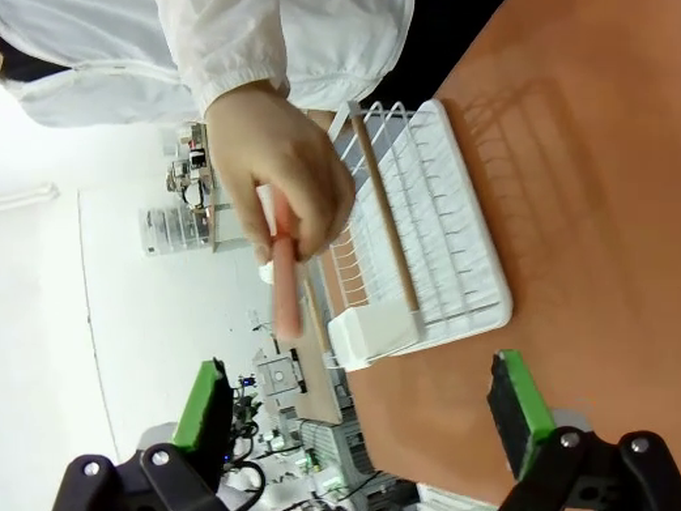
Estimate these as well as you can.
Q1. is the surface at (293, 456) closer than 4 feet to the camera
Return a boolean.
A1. false

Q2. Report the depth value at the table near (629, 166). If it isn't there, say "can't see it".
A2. Roughly 1.2 feet.

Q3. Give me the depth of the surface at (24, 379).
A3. 13.5 feet, roughly.

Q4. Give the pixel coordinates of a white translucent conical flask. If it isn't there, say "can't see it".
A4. can't see it

